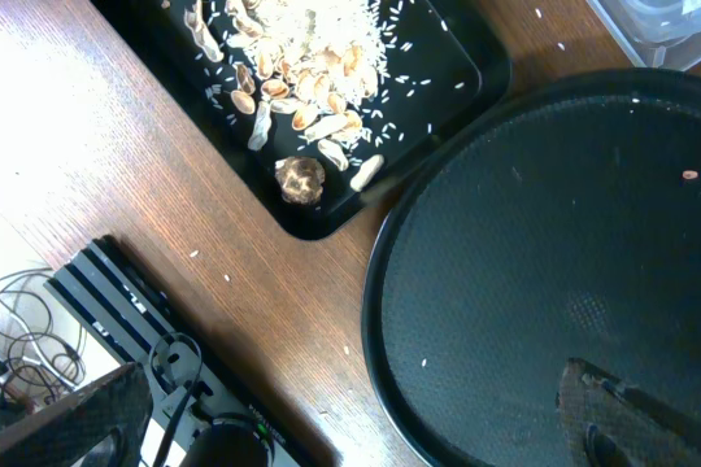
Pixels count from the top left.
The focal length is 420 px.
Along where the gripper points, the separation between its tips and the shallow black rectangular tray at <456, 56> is 257 mm.
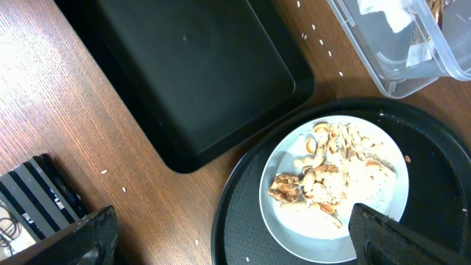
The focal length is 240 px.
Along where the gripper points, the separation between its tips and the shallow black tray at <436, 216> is 169 mm.
